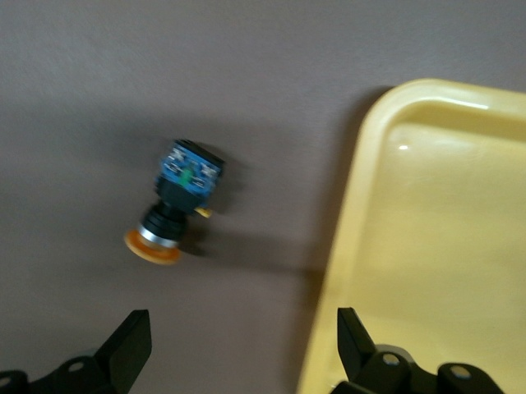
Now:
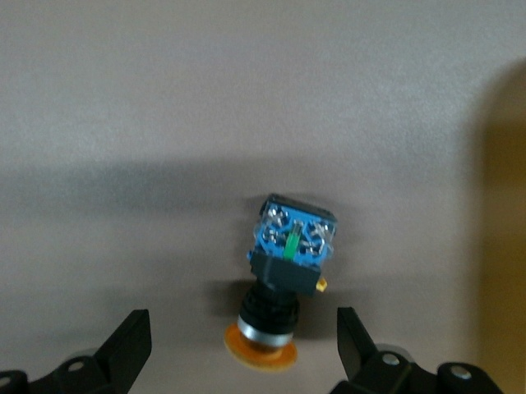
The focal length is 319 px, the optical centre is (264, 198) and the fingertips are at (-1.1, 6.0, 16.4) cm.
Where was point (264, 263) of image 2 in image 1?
[164, 185]
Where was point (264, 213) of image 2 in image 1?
[171, 149]
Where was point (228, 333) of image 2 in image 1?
[129, 233]
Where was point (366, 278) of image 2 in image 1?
[242, 220]
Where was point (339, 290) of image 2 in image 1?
[222, 223]
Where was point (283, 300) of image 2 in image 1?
[174, 215]
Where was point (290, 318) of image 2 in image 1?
[176, 230]
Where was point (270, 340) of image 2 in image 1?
[159, 241]
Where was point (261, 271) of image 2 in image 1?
[161, 191]
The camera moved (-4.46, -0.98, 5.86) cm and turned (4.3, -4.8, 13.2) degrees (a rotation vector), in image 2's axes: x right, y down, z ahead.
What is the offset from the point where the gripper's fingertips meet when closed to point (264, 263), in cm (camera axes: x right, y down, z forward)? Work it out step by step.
Same point in image 1: (164, 185)
Lens distortion: small
Without the rotation = (164, 185) rotated by (-4.3, 4.8, -13.2) degrees = (195, 228)
Parallax in x = 195 − 264 = -69 px
Pixels from centre = 195 − 264 = -69 px
Depth = (focal length × move right − pixels from centre × move ahead) / parallax = (319 × (-4.46) − (-69) × 5.86) / (-69) = (-1422.74 − (-404.34)) / (-69) = -1018.4 / (-69) = 14.8 cm
Right of the camera = (x − centre x) × depth / focal length = (264 − 264) × 14.8 / 319 = 0.0 cm
Down from the camera = (y − centre y) × depth / focal length = (263 − 198) × 14.8 / 319 = 3.0 cm
Offset = (right, down, depth) − fingertips = (0.0, 3.0, 14.8) − (-1.1, 6.0, 16.4) = (1.1, -3.0, -1.6) cm
Between the fingers? no
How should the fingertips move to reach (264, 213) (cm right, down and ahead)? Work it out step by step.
Same point in image 1: (171, 149)
Lens distortion: small
Without the rotation = (171, 149) rotated by (-4.3, 4.8, -13.2) degrees = (194, 193)
Parallax in x = 194 − 264 = -70 px
Pixels from centre = 194 − 264 = -70 px
Depth = (focal length × move right − pixels from centre × move ahead) / parallax = (319 × (-4.46) − (-70) × 5.86) / (-70) = (-1422.74 − (-410.2)) / (-70) = -1012.54 / (-70) = 14.5 cm
Right of the camera = (x − centre x) × depth / focal length = (264 − 264) × 14.5 / 319 = 0.0 cm
Down from the camera = (y − centre y) × depth / focal length = (213 − 198) × 14.5 / 319 = 0.7 cm
Offset = (right, down, depth) − fingertips = (0.0, 0.7, 14.5) − (-1.1, 6.0, 16.4) = (1.1, -5.3, -1.9) cm
Between the fingers? no
